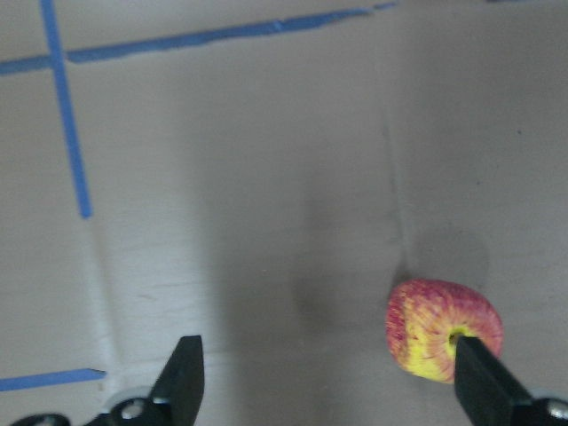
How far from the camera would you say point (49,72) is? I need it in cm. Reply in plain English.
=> About 29.8 centimeters.
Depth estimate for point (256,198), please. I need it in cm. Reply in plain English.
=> Approximately 30.4 centimeters.
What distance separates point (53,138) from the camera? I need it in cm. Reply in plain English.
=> Point (53,138) sits about 30.1 centimeters away.
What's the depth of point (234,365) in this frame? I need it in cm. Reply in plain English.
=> It's 31.4 centimeters away.
